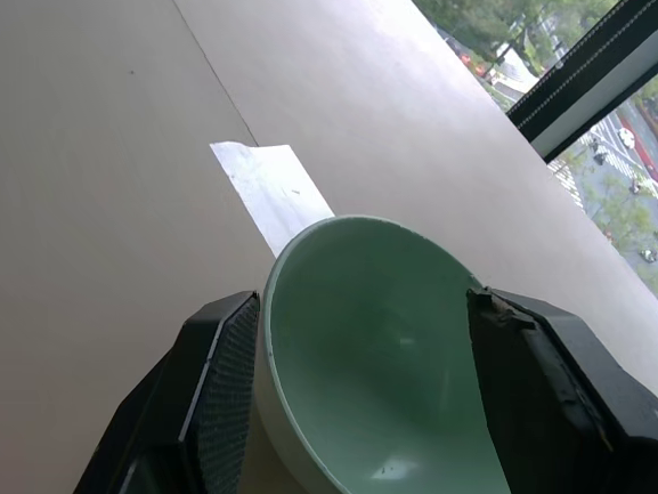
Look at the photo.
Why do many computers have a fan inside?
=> The fan moves air over the hot parts to keep them from overheating.
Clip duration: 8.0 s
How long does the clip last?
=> The clip lasts 8.0 seconds.
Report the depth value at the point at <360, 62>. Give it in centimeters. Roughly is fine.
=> The estimated depth of the point at <360, 62> from the camera is 44cm.
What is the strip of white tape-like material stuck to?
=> It is on the pale, flat surface, right next to the rim of the round container.
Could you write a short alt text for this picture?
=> A black two-fingered gripper around a pale green cup or bowl on a light surface beside a window overlooking a street.
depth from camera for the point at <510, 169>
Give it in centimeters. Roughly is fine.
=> The range from the camera to the point at <510, 169> is 51cm.
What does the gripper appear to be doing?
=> It seems to be picking up or setting down a round, open container.
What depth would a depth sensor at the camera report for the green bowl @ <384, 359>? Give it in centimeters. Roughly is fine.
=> The depth at the green bowl @ <384, 359> is 21cm.
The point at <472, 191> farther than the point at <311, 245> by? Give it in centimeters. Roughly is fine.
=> Behind the point at <311, 245>, at a greater camera distance, sits the point at <472, 191>, by 24cm.
